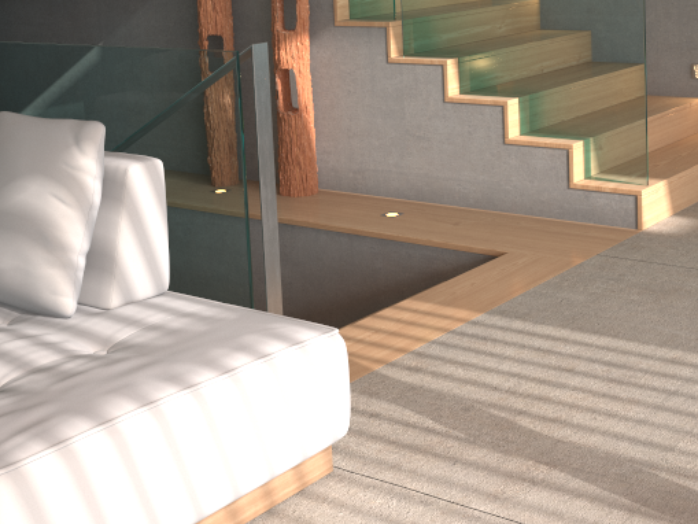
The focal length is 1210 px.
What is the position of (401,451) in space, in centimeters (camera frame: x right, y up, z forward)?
(13, -48, 319)

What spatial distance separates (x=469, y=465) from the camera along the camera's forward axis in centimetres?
309

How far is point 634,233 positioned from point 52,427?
10.5 ft

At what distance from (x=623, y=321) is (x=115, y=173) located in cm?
179

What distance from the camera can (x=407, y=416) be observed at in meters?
3.40

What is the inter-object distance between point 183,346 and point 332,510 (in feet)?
1.68

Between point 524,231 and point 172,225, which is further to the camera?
point 524,231

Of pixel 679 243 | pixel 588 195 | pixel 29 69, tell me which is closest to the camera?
pixel 29 69

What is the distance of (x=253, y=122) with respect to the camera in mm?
6407

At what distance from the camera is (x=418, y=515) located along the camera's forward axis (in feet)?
9.41

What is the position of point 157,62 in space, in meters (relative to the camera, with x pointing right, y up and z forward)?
(-0.60, 0.62, 3.76)

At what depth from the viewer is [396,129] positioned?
5.81 m

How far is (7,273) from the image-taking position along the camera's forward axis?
10.4ft

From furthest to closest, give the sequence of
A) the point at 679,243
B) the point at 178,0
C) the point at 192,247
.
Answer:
the point at 178,0 → the point at 679,243 → the point at 192,247

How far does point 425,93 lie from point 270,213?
6.37 ft

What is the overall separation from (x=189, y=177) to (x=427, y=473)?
127cm

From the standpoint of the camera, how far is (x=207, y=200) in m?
3.77

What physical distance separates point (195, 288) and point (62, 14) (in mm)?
3852

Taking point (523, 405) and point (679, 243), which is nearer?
point (523, 405)

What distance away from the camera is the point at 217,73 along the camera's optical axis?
11.8 ft

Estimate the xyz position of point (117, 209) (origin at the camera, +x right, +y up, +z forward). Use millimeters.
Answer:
(-599, 139, 3173)

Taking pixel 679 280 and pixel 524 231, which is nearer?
pixel 679 280

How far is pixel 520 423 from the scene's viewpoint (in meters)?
3.31
